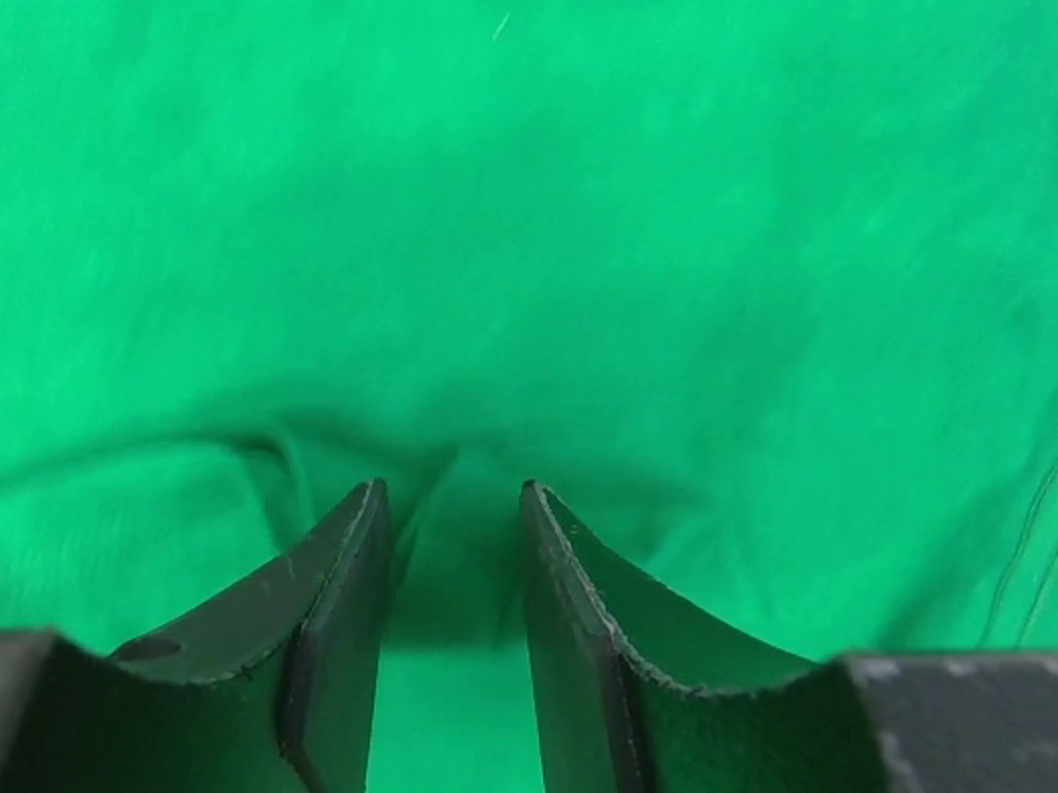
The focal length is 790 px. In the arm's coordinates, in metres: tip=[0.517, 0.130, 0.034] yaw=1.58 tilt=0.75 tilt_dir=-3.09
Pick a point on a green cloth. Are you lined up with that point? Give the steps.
Green cloth: pixel (208, 220)
Going straight down, the gripper lands at: (455, 485)
Gap right in the picture ≈ -0.049 m
Gap up in the picture ≈ 0.053 m
Picture right, in the arm's axes = (cos(yaw), sin(yaw)) = (cos(1.58), sin(1.58)) = (-0.009, 1.000)
Picture up, in the arm's axes = (-sin(yaw), cos(yaw)) = (-1.000, -0.009)
Move = gap right · picture right + gap up · picture up = -0.049 · (-0.009, 1.000) + 0.053 · (-1.000, -0.009) = (-0.053, -0.049) m
Target = tip + move = (0.517, 0.130) + (-0.053, -0.049) = (0.464, 0.081) m
Length of the move = √((-0.053)² + (-0.049)²) = 0.072 m
Lined up (within 0.02 m)? 0.072 ≥ 0.02, so no
